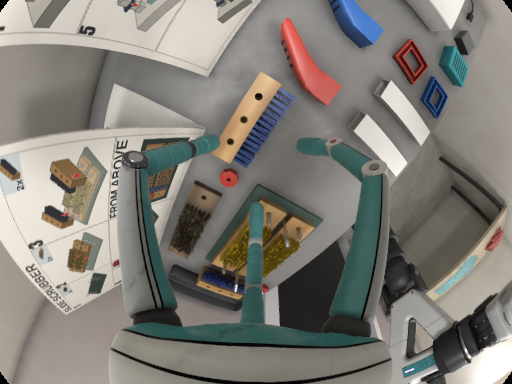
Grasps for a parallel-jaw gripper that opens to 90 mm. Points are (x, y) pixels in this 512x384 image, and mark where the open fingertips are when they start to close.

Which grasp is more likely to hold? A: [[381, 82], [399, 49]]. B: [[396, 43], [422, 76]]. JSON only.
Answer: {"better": "B", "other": "finger_hits_object"}

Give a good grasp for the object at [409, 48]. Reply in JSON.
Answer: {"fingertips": [[396, 41], [421, 79]]}

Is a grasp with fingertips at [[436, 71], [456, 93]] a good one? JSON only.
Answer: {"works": false, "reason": "slips"}

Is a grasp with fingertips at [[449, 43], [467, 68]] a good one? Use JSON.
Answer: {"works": false, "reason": "slips"}

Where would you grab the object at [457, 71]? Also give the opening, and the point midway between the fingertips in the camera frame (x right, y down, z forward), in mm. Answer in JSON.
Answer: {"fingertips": [[437, 59], [457, 88]], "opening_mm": 88, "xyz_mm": [365, -222, 168]}

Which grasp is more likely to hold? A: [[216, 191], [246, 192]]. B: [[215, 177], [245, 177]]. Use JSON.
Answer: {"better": "B", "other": "misses"}

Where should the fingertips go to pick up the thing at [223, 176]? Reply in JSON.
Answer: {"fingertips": [[215, 170], [244, 179]]}

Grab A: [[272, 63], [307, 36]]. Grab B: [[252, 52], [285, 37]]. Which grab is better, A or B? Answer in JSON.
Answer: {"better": "A", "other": "finger_hits_object"}

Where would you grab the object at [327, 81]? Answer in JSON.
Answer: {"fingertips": [[283, 76], [313, 56]]}

